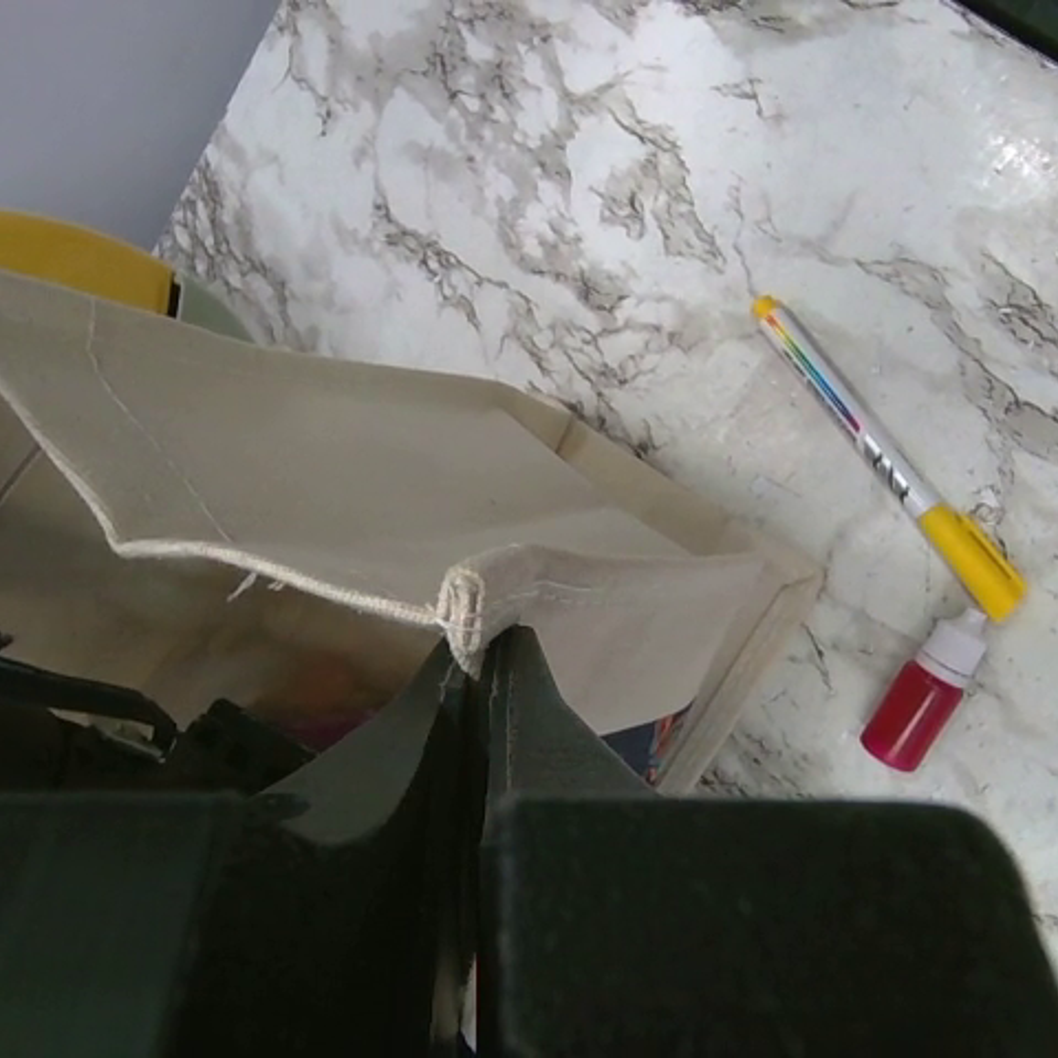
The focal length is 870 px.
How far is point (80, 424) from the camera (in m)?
0.169
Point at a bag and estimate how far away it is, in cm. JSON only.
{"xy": [195, 516], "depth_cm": 16.4}
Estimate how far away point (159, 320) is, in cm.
20.7
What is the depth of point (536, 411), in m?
0.356
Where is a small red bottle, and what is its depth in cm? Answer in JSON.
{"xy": [920, 704], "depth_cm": 28.3}
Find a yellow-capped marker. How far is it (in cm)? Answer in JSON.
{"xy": [973, 556], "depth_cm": 28.1}
